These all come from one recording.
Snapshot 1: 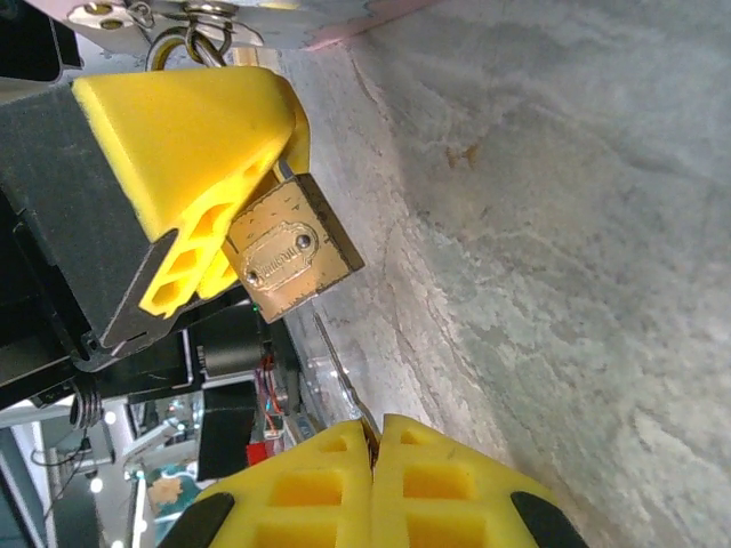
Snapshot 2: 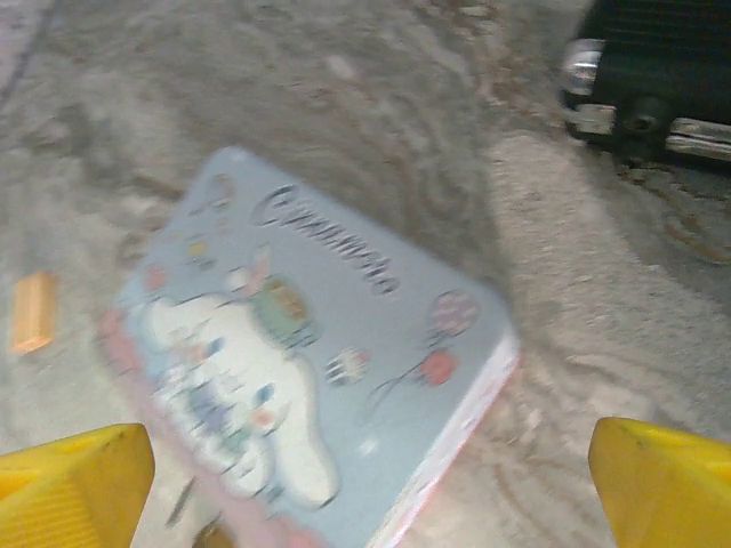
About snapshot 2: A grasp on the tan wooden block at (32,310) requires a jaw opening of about 3.3 centimetres.
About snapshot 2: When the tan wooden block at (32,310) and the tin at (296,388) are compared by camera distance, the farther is the tan wooden block.
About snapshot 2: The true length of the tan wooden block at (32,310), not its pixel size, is 6.4 centimetres.
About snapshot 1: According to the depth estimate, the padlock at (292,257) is 10.1 centimetres from the camera.
